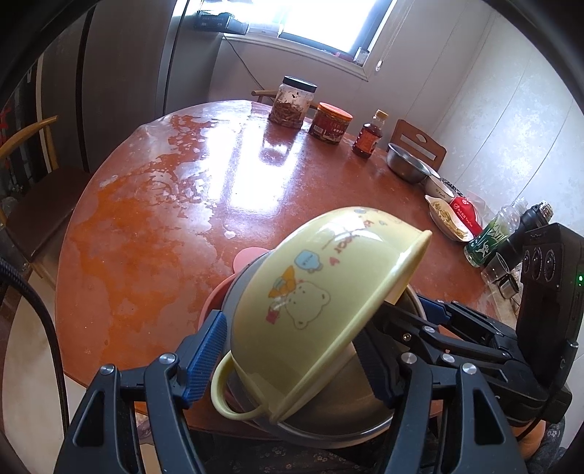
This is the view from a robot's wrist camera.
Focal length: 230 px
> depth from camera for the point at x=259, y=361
84 mm
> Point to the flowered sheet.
I don't see a flowered sheet.
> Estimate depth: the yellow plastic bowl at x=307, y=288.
82 mm
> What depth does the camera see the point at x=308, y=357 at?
73 mm
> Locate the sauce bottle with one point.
x=369, y=135
